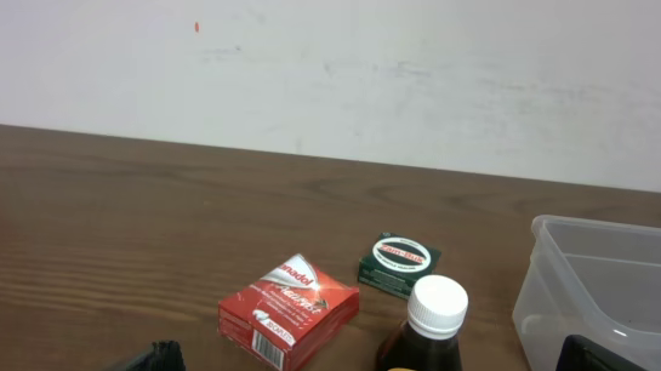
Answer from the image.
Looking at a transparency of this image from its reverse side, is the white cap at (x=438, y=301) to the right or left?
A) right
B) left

B

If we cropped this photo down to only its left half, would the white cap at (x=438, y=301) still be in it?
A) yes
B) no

B

